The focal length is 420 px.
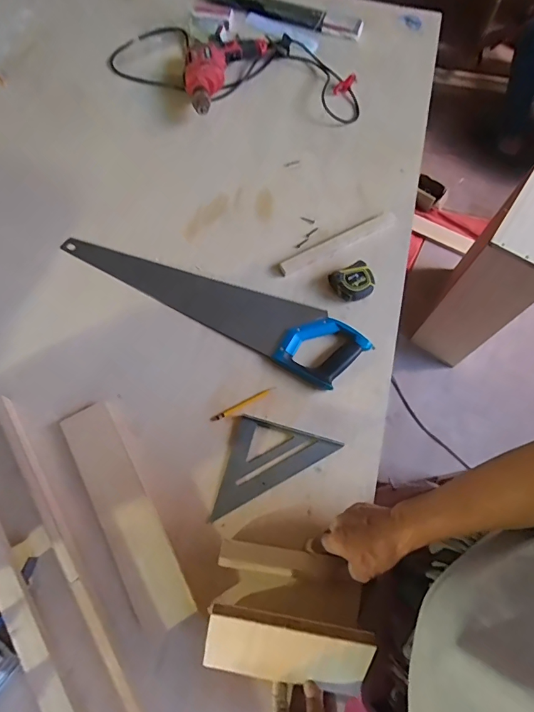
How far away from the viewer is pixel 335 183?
0.892m

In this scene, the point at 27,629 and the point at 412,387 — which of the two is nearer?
the point at 27,629

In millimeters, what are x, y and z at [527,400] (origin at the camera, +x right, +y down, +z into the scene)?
(905, 153, 1457)

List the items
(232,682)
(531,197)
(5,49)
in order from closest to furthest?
(232,682)
(5,49)
(531,197)

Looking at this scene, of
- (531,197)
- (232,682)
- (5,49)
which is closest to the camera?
(232,682)

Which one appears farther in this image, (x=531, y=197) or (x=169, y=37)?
(x=531, y=197)

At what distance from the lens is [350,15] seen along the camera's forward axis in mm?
1018

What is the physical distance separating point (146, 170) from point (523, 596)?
926 millimetres

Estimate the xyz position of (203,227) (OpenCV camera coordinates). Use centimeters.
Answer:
(-13.4, -27.1, 87.9)

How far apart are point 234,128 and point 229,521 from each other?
782mm

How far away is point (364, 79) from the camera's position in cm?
103.2

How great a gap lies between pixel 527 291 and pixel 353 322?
0.618 m

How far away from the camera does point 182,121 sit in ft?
3.001

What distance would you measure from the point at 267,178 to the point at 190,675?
2.903 ft

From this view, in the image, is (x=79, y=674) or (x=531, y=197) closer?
(x=79, y=674)

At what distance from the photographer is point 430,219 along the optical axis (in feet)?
5.824

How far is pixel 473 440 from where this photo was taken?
1447 millimetres

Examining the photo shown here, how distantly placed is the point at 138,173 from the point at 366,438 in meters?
0.708

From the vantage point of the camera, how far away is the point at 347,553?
559 millimetres

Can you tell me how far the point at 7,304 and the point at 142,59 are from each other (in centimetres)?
68.0

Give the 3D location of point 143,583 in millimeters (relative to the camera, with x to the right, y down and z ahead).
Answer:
(-182, 336, 622)

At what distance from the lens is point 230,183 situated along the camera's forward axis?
0.887m

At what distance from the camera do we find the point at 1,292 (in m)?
0.796
